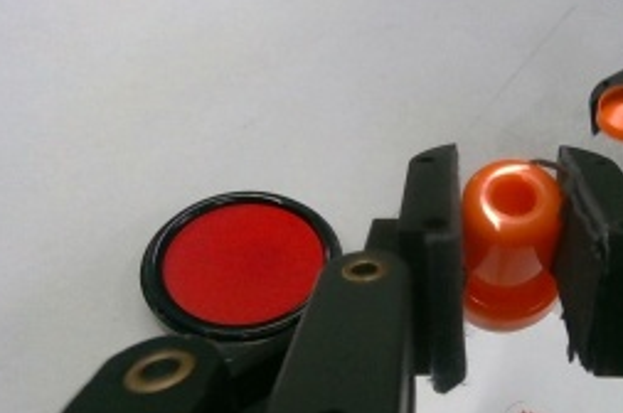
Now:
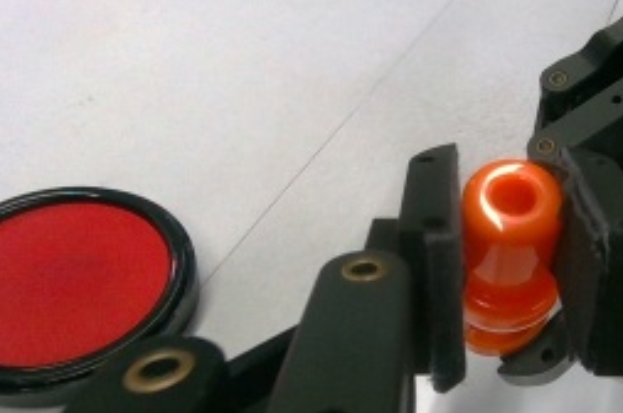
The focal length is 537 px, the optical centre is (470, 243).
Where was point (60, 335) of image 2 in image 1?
[247, 304]
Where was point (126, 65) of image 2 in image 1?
[276, 96]
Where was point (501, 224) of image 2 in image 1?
moved
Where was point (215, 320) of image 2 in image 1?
hidden
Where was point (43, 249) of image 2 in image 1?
[231, 238]
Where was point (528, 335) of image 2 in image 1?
moved
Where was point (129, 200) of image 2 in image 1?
[291, 204]
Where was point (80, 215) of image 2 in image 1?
[255, 213]
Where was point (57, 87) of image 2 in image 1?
[226, 112]
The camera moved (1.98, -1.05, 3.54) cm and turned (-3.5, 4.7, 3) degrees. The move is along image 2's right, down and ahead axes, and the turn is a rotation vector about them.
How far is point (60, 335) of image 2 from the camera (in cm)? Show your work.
Same point in image 1: (247, 304)
Lens distortion: small
Corrected for the turn = (247, 304) rotated by (3.5, -4.7, -3) degrees = (198, 286)
Disparity in x = 198 - 60 = 138 px
Pixels from centre = 198 - 470 = -272 px
Depth = (focal length × move right - pixels from centre × move ahead) / disparity = (537 × 1.98 - (-272) × 3.54) / 138 = (1063.26 - (-962.88)) / 138 = 2026.14 / 138 = 14.7 cm
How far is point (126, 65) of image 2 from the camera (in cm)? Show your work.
Same point in image 1: (276, 96)
Lens distortion: small
Corrected for the turn = (276, 96) rotated by (3.5, -4.7, -3) degrees = (211, 66)
Disparity in x = 211 - 126 = 85 px
Pixels from centre = 211 - 470 = -259 px
Depth = (focal length × move right - pixels from centre × move ahead) / disparity = (537 × 1.98 - (-259) × 3.54) / 85 = (1063.26 - (-916.86)) / 85 = 1980.12 / 85 = 23.3 cm
